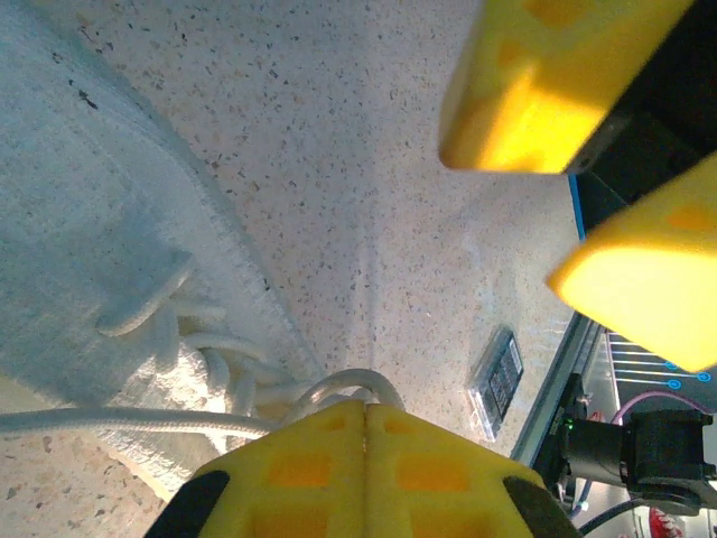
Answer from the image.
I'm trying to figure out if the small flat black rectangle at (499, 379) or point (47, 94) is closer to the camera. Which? In the depth comparison of the small flat black rectangle at (499, 379) and point (47, 94), the closer one is point (47, 94).
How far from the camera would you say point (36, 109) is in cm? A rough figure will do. From the viewpoint of this photo, point (36, 109) is 11 centimeters away.
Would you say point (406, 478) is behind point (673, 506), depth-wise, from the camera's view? No
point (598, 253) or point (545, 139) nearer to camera For point (598, 253) versus point (545, 139), closer to the camera is point (598, 253).
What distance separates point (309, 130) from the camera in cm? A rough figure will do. Along the camera's viewing axis, point (309, 130) is 22 centimeters out.
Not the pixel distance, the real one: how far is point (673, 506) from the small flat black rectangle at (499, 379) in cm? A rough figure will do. Going straight from point (673, 506) to the small flat black rectangle at (499, 379) covers 21 centimeters.
